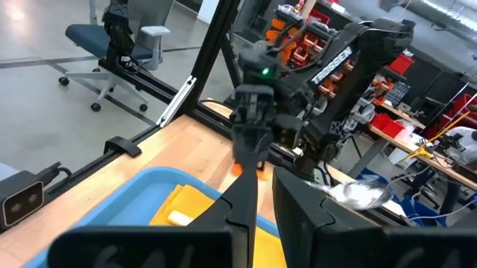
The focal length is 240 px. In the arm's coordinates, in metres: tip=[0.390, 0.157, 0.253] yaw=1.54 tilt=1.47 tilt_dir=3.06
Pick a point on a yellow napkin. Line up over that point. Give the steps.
Yellow napkin: at (186, 201)
Going straight down, the gripper lands: below the picture
Error right in the picture ≈ -0.004 m
Error up in the picture ≈ 0.219 m
Picture right, in the arm's axes = (cos(yaw), sin(yaw)) = (cos(1.54), sin(1.54)) = (0.031, 1.000)
Picture up, in the arm's axes = (-sin(yaw), cos(yaw)) = (-1.000, 0.031)
Move = error right * picture right + error up * picture up = -0.004 * (0.031, 1.000) + 0.219 * (-1.000, 0.031) = (-0.219, 0.003) m
Goal = tip + move = (0.390, 0.157) + (-0.219, 0.003) = (0.171, 0.160) m
Length of the move = sqrt((-0.219)^2 + 0.003^2) = 0.219 m
Lined up before moving (within 0.02 m)? 0.219 >= 0.02, so no
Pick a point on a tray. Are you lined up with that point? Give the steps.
Tray: at (128, 209)
Going straight down, the gripper lands: below the picture
Error right in the picture ≈ -0.081 m
Error up in the picture ≈ 0.176 m
Picture right, in the arm's axes = (cos(yaw), sin(yaw)) = (cos(1.54), sin(1.54)) = (0.031, 1.000)
Picture up, in the arm's axes = (-sin(yaw), cos(yaw)) = (-1.000, 0.031)
Move = error right * picture right + error up * picture up = -0.081 * (0.031, 1.000) + 0.176 * (-1.000, 0.031) = (-0.179, -0.076) m
Goal = tip + move = (0.390, 0.157) + (-0.179, -0.076) = (0.211, 0.081) m
Length of the move = sqrt((-0.179)^2 + (-0.076)^2) = 0.194 m
Lined up (within 0.02 m)? 0.194 >= 0.02, so no
